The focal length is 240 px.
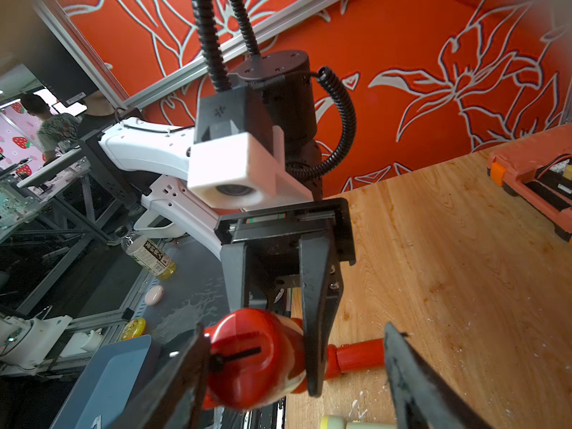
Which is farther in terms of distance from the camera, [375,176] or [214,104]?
[375,176]

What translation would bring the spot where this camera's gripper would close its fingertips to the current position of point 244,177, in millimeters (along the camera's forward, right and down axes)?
(1, -21, -63)

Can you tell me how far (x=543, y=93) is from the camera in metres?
0.55

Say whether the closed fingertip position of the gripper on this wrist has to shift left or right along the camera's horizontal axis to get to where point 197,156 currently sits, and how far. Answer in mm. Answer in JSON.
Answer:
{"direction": "left", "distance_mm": 43}

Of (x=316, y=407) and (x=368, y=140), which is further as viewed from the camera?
(x=368, y=140)

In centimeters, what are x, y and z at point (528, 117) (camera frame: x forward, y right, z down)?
(57.9, 62.0, -23.2)

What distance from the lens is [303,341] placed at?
0.13m

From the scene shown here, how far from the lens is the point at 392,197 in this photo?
0.61 m

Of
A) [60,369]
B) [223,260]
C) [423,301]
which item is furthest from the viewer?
[60,369]

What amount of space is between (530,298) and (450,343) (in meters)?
0.14

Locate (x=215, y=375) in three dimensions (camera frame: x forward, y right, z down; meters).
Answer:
(0.096, -0.027, 0.058)

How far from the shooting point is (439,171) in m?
0.60

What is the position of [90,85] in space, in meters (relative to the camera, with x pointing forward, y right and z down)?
(0.710, -0.560, -0.347)

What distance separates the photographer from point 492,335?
0.34 meters

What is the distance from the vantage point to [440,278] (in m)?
0.42

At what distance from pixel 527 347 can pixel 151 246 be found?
85.2cm

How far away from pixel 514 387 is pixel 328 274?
13.97 inches

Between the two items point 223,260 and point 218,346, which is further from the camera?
point 223,260

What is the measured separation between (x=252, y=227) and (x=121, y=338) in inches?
27.50

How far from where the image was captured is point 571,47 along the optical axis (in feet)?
1.60

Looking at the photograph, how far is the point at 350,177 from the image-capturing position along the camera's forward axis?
0.72 m

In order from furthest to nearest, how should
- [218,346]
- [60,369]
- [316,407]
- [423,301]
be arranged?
[60,369]
[423,301]
[316,407]
[218,346]

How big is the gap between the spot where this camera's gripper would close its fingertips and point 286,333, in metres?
0.01

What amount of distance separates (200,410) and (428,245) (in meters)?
0.50

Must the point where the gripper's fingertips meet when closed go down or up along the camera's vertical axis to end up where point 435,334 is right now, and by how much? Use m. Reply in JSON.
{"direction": "down", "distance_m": 0.129}

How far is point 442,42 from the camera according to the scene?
0.50 metres

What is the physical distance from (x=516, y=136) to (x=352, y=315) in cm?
63.9
